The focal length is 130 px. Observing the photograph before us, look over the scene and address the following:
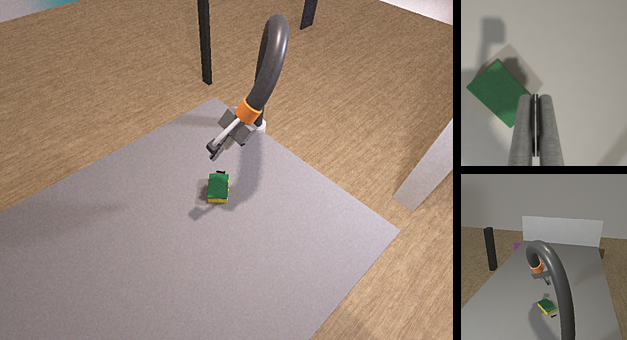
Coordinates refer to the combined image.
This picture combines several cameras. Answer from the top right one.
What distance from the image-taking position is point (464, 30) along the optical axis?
0.229 m

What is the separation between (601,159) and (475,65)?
1.408ft

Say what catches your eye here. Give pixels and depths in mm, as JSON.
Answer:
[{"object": "sponge", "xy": [498, 92], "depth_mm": 229}]

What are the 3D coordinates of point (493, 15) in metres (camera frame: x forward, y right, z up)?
(0.246, -0.101, 0.134)

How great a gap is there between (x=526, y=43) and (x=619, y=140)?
409 mm

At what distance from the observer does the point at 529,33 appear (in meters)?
0.277

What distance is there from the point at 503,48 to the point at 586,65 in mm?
213

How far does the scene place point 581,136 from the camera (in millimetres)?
350

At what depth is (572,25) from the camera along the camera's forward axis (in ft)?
1.043

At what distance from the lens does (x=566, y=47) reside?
315mm

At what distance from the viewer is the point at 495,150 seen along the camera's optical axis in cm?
26.3

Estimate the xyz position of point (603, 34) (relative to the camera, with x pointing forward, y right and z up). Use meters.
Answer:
(0.358, 0.163, 0.133)

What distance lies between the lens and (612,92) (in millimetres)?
384

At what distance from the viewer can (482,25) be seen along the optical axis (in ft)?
0.788
